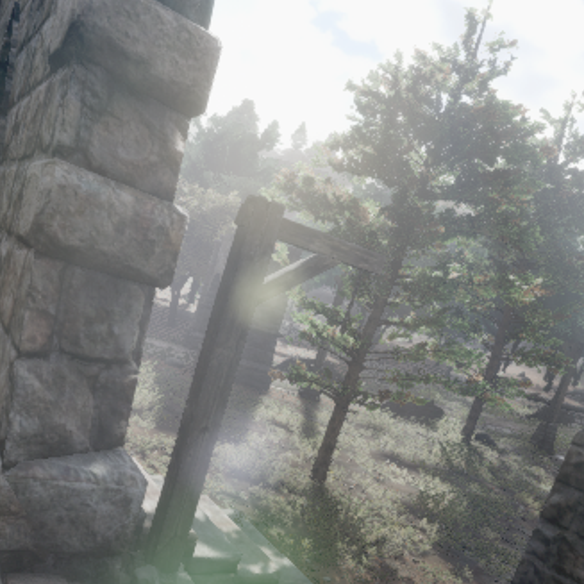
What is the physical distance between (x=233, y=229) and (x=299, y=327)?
778 inches

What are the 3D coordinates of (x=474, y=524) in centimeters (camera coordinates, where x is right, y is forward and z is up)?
(407, 1253, -527)

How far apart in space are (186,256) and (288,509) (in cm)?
2050

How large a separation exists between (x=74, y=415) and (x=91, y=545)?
2.19ft

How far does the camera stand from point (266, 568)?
718 cm

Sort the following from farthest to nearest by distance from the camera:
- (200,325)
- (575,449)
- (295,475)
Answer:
(200,325) → (295,475) → (575,449)

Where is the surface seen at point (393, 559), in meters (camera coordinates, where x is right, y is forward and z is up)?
(1.80, 9.76, -4.81)

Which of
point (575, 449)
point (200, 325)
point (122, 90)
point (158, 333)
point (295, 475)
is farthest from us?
point (158, 333)

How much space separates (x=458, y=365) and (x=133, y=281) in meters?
19.0

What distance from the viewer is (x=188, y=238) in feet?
95.9

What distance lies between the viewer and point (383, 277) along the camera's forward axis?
10.8 meters

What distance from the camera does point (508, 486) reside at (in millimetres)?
16705

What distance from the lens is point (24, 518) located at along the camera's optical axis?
2.47 metres

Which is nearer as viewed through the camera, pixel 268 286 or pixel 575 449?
pixel 268 286

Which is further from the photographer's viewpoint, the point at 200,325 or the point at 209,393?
the point at 200,325

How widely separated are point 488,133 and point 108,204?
454 inches

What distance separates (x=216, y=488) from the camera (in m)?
10.2

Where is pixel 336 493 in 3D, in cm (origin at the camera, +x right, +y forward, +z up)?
(94, 1187, -438)

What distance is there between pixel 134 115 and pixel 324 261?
2693 millimetres

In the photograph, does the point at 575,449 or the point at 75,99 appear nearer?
the point at 75,99

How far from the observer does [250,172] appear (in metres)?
41.0

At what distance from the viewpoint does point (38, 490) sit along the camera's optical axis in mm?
2503

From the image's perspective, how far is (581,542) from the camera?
5.74 m
